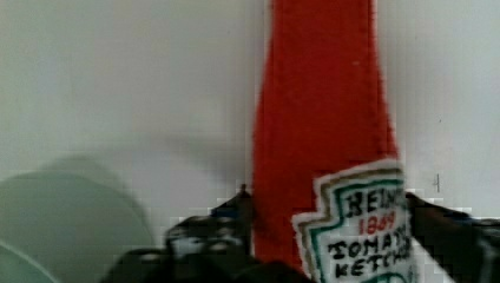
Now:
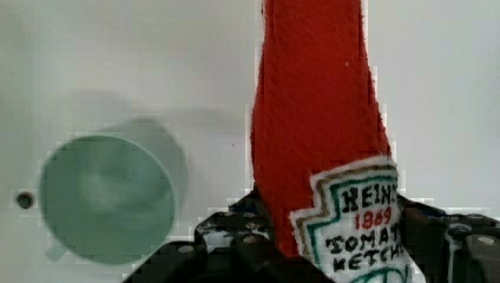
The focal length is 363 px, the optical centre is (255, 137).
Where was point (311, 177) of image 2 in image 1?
moved
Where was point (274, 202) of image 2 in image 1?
moved
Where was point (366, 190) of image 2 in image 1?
moved
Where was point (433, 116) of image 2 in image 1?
out of view
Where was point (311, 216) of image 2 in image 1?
moved
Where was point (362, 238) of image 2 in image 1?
moved
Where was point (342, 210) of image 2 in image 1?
moved
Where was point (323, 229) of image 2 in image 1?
moved
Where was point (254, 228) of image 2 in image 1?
on the gripper
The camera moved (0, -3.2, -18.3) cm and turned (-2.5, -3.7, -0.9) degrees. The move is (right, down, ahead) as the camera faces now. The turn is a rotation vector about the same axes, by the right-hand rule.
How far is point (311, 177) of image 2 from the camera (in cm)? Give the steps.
Same point in image 1: it moved, so can't triangulate
Estimated depth ≈ 13.1 cm
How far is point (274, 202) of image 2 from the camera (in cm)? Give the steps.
Same point in image 1: it moved, so can't triangulate
Estimated depth ≈ 13.1 cm
